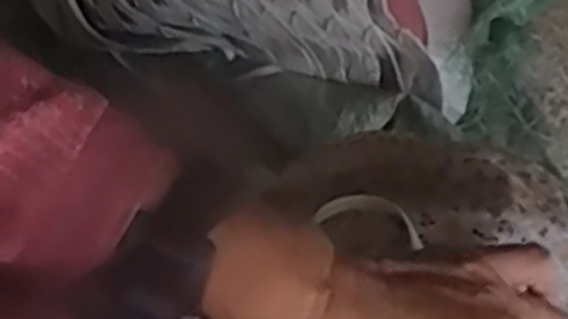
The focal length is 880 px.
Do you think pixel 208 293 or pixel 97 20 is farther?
pixel 97 20

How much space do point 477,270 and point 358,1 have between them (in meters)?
0.526

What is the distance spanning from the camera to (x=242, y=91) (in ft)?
3.051

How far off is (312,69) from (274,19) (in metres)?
0.076

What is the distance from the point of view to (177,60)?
95.1cm

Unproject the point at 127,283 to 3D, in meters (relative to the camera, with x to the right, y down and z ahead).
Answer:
(-0.061, 0.048, 0.341)

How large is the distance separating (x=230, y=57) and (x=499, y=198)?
20.86 inches

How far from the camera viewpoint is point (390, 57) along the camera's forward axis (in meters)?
0.893

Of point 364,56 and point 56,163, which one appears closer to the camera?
point 56,163

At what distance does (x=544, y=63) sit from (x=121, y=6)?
0.457 m

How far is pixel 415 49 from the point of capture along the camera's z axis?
886mm

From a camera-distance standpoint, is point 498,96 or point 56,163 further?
point 498,96

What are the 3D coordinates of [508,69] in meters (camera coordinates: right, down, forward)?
(0.238, -0.096, 0.963)

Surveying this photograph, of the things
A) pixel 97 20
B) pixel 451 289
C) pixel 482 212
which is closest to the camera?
pixel 451 289

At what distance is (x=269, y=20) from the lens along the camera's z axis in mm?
882

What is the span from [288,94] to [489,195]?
17.94 inches

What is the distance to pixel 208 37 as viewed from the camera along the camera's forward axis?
3.000ft

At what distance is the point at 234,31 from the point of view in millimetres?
899

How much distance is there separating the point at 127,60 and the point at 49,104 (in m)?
0.633

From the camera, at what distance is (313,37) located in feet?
2.933

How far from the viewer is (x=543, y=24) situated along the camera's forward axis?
102.0cm

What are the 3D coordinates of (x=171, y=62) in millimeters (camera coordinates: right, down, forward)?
(-122, -105, 951)

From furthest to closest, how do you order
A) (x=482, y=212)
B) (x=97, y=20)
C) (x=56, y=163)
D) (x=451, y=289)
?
(x=97, y=20)
(x=482, y=212)
(x=451, y=289)
(x=56, y=163)
